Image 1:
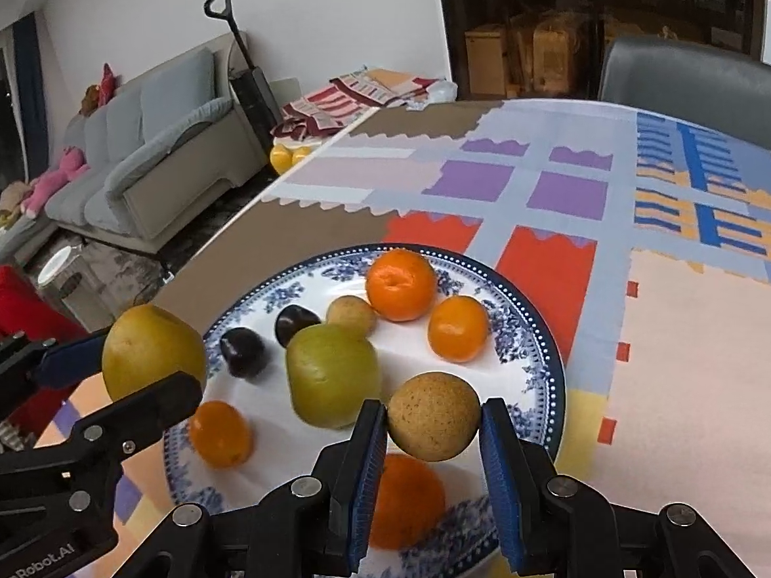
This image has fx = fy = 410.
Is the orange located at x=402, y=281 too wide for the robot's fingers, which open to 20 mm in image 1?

Yes

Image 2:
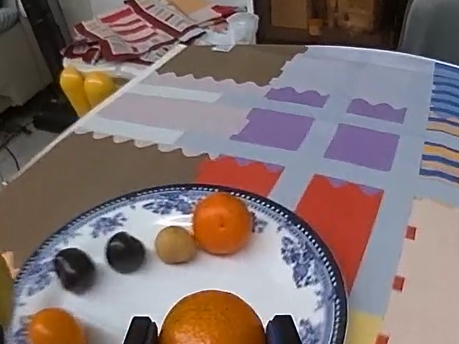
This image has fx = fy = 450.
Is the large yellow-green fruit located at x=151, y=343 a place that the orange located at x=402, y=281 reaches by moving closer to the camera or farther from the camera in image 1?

closer

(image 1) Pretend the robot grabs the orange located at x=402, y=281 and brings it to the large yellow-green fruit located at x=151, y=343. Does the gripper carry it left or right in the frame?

left

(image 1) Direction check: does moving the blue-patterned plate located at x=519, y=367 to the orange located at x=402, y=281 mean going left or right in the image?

left

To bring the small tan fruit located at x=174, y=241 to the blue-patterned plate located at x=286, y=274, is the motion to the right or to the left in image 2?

right

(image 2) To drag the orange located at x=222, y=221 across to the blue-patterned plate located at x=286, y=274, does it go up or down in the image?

down

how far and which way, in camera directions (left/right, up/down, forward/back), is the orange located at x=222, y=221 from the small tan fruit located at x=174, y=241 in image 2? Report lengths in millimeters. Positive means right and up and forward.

[32, 13, -5]

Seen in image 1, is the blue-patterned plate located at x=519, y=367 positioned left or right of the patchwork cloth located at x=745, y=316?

left

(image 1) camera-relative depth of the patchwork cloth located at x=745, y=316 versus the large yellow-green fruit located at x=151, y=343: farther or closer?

farther

